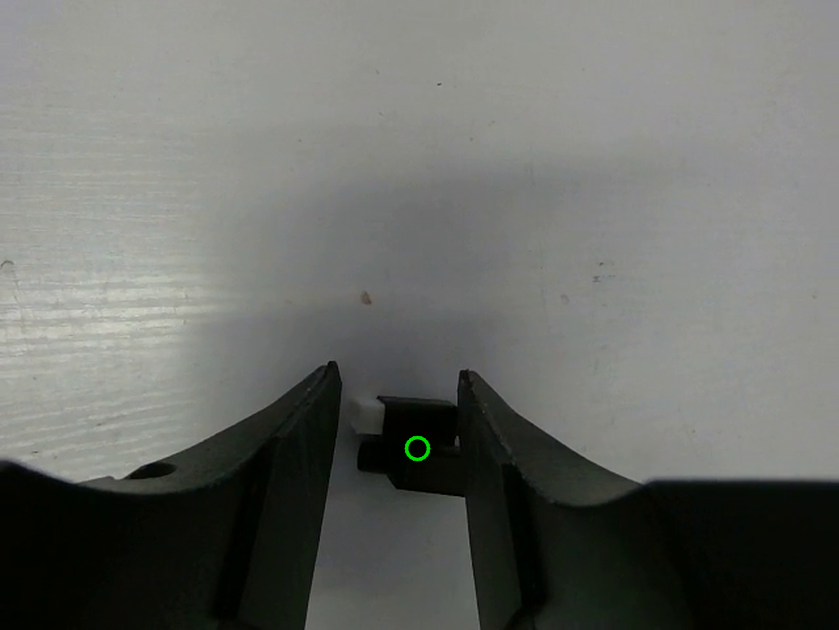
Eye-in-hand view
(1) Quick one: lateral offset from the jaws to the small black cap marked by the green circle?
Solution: 0.6 cm right
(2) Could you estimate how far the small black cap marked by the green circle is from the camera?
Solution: ~14.8 cm
